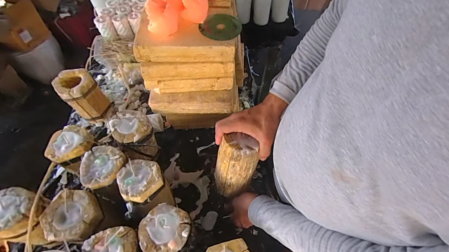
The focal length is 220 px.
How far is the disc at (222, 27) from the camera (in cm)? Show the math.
Edges: (198, 27), (242, 27)
Actual size ≈ 9.9 cm
Size in the image = 242 - 198 = 44 px
Distance from the camera = focal length * actual size / size in the image = 220 * 9.9 / 44 = 49.5 cm
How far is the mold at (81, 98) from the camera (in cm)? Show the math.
Edges: (61, 71), (105, 115)
Actual size ≈ 18.6 cm
Size in the image = sqrt((105 - 61)^2 + (115 - 71)^2) = 62 px
Distance from the camera = focal length * actual size / size in the image = 220 * 18.6 / 62 = 66.0 cm
